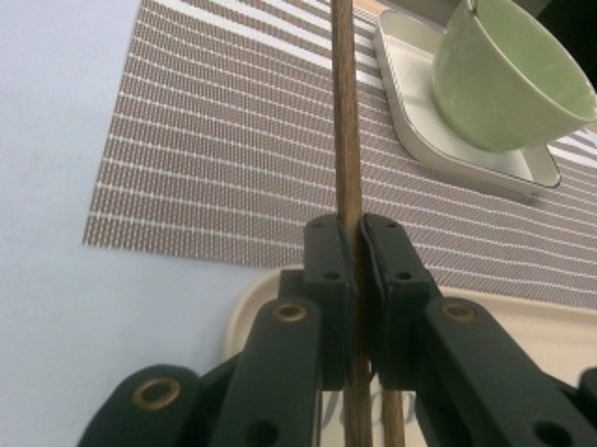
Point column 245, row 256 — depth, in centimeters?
Around 16.9 centimeters
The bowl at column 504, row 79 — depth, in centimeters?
Around 23.4 centimeters
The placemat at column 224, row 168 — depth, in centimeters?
Around 18.9 centimeters
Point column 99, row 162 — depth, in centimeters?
Around 16.3 centimeters
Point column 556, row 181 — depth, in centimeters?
Around 29.3 centimeters
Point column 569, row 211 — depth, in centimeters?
Around 32.1 centimeters
